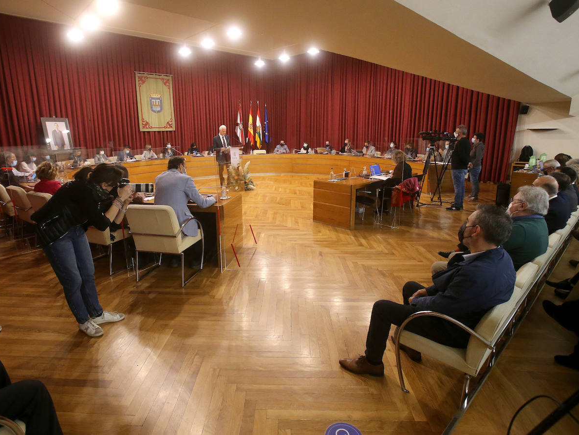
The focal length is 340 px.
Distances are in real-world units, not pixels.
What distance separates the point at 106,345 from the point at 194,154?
319 inches

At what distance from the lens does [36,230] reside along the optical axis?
213 centimetres

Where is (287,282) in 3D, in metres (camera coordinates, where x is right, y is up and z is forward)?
(-0.03, -0.65, 3.39)

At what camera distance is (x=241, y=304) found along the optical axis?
2.97 metres

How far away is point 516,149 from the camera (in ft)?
27.4

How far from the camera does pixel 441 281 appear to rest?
1.94 metres

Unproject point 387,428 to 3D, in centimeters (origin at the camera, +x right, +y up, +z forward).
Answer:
(50, -108, 177)

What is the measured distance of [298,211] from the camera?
614cm

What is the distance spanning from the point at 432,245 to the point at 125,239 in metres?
3.76

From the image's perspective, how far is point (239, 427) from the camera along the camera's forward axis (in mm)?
1745

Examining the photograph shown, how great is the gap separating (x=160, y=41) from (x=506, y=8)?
9.40m

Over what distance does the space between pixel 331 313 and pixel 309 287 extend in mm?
485

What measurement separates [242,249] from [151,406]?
2.53 m

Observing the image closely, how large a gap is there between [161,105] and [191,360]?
32.0 feet

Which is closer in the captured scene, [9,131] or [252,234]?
[252,234]

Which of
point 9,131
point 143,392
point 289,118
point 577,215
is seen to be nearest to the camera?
point 143,392

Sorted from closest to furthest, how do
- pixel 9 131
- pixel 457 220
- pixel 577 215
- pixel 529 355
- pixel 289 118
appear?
1. pixel 529 355
2. pixel 577 215
3. pixel 457 220
4. pixel 9 131
5. pixel 289 118

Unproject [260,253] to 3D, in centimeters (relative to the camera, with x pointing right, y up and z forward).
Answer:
(-36, -44, 416)

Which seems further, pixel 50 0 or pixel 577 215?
pixel 50 0

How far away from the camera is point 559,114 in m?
7.54

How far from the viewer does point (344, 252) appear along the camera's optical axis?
13.9ft

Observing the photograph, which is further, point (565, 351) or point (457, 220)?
point (457, 220)

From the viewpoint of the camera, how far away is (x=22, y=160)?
593 centimetres
